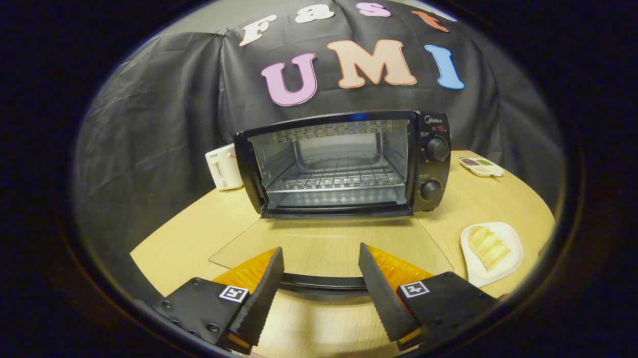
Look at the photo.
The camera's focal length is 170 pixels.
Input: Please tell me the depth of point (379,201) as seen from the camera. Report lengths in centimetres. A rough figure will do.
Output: about 28 centimetres
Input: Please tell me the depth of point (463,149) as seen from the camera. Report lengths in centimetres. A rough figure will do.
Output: about 58 centimetres
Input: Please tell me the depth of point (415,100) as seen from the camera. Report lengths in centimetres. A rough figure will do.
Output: about 56 centimetres
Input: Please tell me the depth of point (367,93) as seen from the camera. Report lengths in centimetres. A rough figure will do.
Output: about 61 centimetres
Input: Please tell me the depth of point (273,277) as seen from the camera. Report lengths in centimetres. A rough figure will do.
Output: about 10 centimetres
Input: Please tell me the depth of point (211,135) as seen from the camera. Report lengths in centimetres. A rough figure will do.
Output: about 78 centimetres
